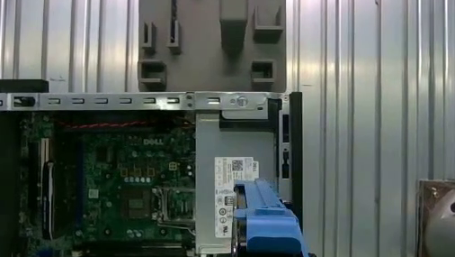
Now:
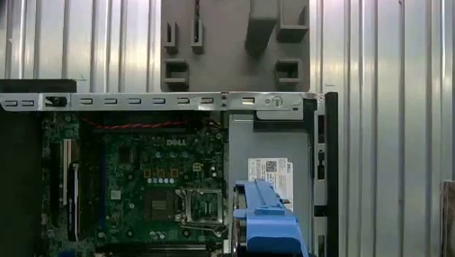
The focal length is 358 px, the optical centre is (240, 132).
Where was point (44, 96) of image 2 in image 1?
[12, 96]
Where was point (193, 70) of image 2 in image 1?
[171, 70]
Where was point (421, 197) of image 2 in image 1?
[397, 196]
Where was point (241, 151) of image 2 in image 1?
[208, 150]
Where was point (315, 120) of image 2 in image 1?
[279, 119]
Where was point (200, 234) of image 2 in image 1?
[176, 233]
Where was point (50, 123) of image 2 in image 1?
[29, 122]
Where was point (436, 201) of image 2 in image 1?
[412, 200]
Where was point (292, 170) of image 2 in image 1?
[258, 169]
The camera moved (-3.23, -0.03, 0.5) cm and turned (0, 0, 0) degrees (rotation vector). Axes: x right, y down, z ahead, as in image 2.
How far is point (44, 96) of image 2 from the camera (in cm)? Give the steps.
In image 1: (12, 96)
Lens distortion: small
With the camera's turn undone = (12, 96) rotated by (0, 0, 0) degrees = (12, 96)
Disparity in x = 12 - 44 = -32 px
Pixels from centre = 12 - 240 = -228 px
Depth = (focal length * move right - pixels from centre * move ahead) / disparity = (358 * (-3.23) - (-228) * 0.5) / (-32) = (-1156.34 - (-114)) / (-32) = -1042.34 / (-32) = 32.6 cm
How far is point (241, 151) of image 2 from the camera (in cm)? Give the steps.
In image 1: (208, 150)
Lens distortion: small
With the camera's turn undone = (208, 150) rotated by (0, 0, 0) degrees = (208, 150)
Disparity in x = 208 - 241 = -33 px
Pixels from centre = 208 - 240 = -32 px
Depth = (focal length * move right - pixels from centre * move ahead) / disparity = (358 * (-3.23) - (-32) * 0.5) / (-33) = (-1156.34 - (-16)) / (-33) = -1140.34 / (-33) = 34.6 cm
